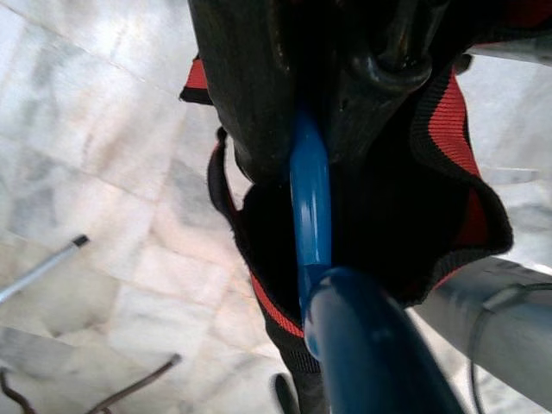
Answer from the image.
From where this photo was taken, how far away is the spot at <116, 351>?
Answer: 105.7 centimetres.
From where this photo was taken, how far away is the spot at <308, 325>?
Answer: 6.9 centimetres.
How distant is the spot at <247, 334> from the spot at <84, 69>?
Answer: 79.6 centimetres.
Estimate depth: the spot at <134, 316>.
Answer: 100.2 centimetres.
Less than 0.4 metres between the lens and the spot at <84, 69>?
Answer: Nope.
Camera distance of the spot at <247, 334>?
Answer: 100.8 centimetres.
